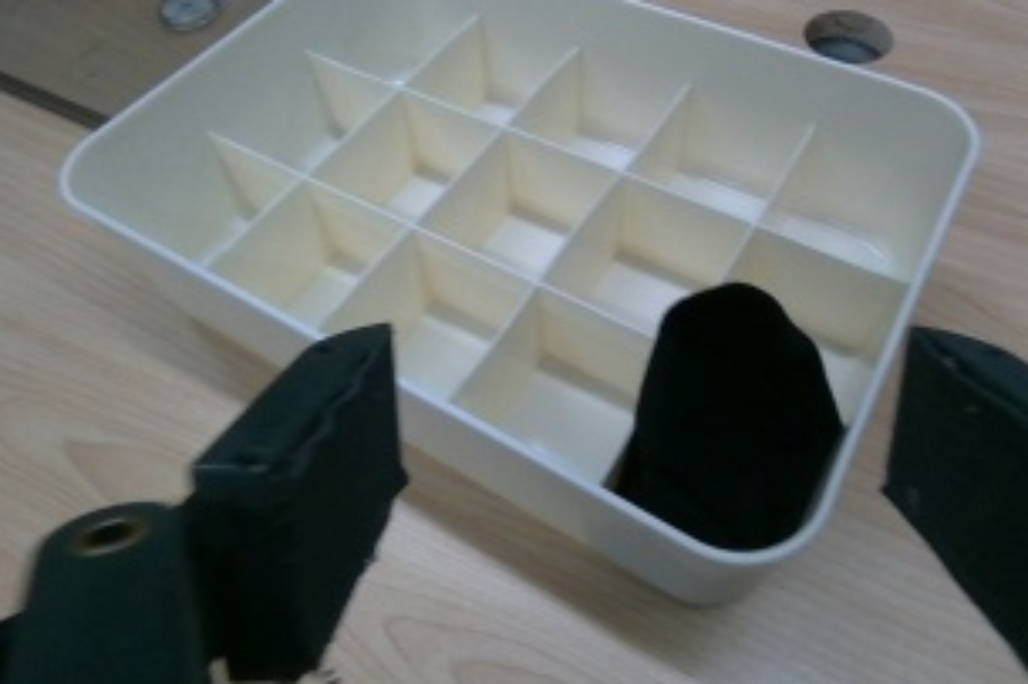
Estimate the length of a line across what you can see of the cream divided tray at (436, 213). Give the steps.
True span ≈ 30.5 cm
Edges: (245, 27), (878, 387)
Apparent span = √((878 − 245)² + (387 − 27)²) = 728 px
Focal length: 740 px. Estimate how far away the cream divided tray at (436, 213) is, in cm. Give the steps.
Distance from the camera = focal length × true span / apparent span = 740 × 30.5 / 728 = 31.0 cm
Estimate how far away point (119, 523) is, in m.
0.064
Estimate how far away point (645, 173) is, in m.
0.317
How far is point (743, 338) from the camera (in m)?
0.210
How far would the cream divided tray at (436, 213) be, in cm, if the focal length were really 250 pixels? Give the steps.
Distance from the camera = focal length × true span / apparent span = 250 × 30.5 / 728 = 10.5 cm
